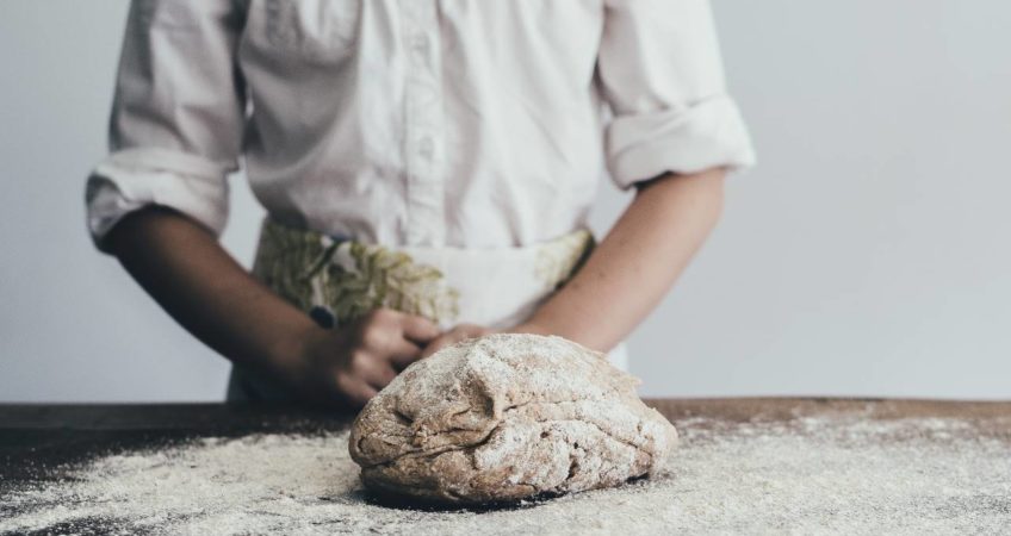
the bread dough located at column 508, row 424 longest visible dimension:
23 centimeters
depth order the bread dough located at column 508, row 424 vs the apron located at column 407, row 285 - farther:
the apron
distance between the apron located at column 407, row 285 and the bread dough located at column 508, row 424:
40 centimeters
